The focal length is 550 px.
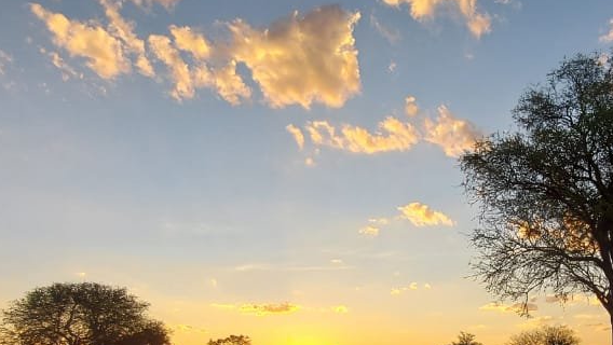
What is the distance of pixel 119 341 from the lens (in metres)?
32.4

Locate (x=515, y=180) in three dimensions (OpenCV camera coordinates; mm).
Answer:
(5931, 238, 14586)

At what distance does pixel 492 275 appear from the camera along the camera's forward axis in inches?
576

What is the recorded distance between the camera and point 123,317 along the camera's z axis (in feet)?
107

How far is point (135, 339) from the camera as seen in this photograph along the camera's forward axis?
33.0 metres

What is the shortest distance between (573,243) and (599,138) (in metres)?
3.25

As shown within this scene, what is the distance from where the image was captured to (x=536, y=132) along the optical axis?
565 inches

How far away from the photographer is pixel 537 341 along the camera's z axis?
26.6 meters

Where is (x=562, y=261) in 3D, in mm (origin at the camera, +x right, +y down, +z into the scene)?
(7150, 2471, 13942)

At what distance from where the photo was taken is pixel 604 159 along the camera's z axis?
13363 millimetres

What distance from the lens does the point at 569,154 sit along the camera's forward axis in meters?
13.6

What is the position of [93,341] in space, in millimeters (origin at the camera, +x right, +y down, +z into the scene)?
(-11280, 9464, 31788)

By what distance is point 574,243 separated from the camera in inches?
570
